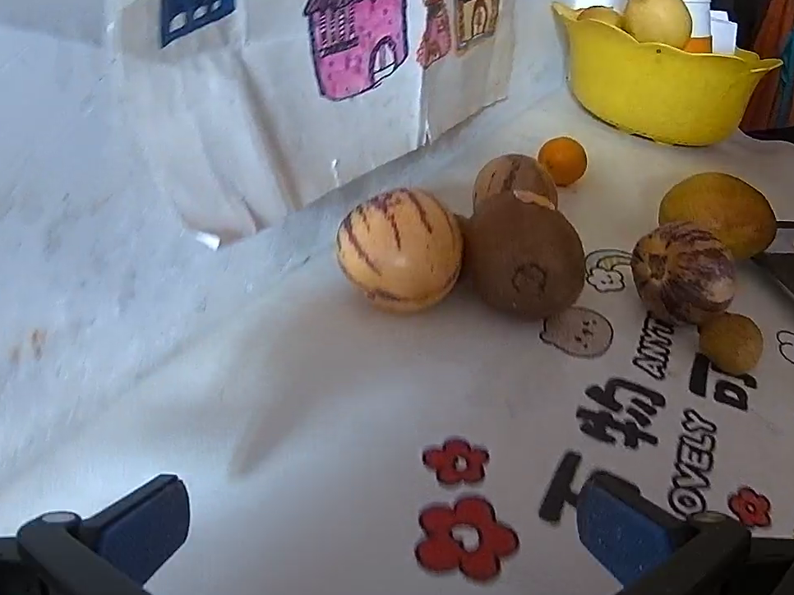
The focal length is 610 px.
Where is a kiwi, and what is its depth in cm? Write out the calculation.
Position in the image: (525, 265)
Endpoints: (466, 236), (584, 282)
Size in the image = √((584 - 466)² + (282 - 236)²) = 127 px
Actual size ≈ 5.3 cm
Distance from the camera = focal length · actual size / size in the image = 610 · 5.3 / 127 = 25.5 cm
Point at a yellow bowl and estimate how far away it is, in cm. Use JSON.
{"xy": [667, 94], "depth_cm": 43.6}
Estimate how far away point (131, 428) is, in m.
0.196
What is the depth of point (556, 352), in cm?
24.8
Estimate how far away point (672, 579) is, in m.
0.074
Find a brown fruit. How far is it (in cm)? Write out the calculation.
Position in the image: (507, 172)
Endpoints: (474, 183), (553, 179)
Size in the image = √((553 - 474)² + (183 - 179)²) = 79 px
Actual size ≈ 4.4 cm
Distance from the camera = focal length · actual size / size in the image = 610 · 4.4 / 79 = 34.0 cm
